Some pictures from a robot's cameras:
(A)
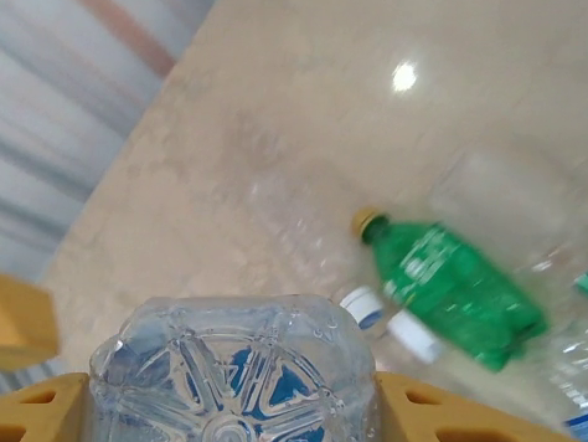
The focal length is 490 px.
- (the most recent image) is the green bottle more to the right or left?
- Right
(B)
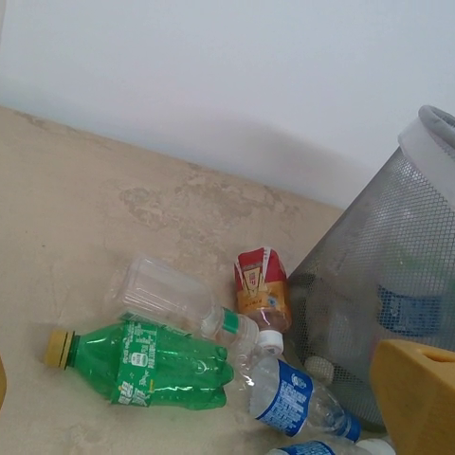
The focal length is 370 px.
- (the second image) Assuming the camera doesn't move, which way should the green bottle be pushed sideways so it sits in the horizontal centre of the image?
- Right
